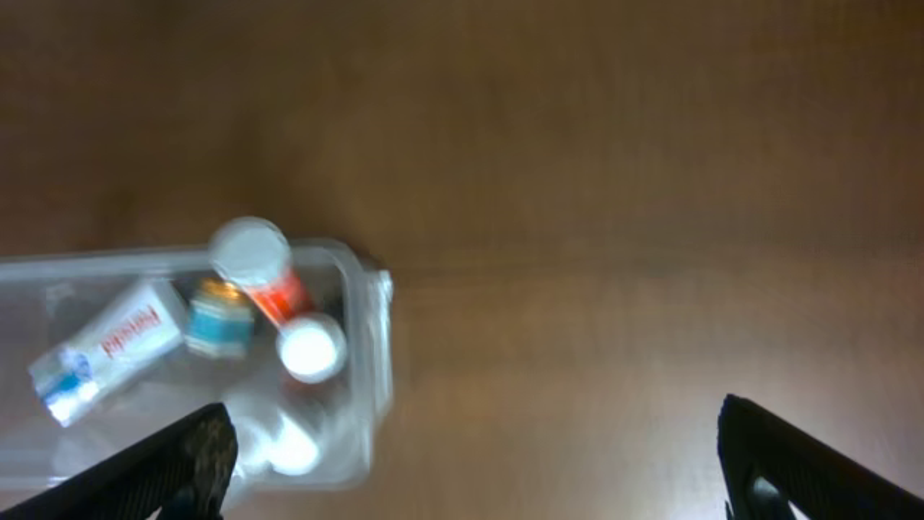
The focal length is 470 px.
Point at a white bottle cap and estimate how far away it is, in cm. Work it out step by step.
Position in the image: (312, 340)
Edges: (297, 317), (328, 377)
Size in the image = sqrt((328 - 297)**2 + (377 - 317)**2) = 68 px
Physical size ~ 3.6 cm
Depth = focal length * physical size / size in the image = 470 * 3.6 / 68 = 24.9 cm
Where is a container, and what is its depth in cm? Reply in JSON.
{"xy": [59, 289], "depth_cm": 38.3}
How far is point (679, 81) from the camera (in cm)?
33.2
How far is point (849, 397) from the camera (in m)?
0.32
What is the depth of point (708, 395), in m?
0.33
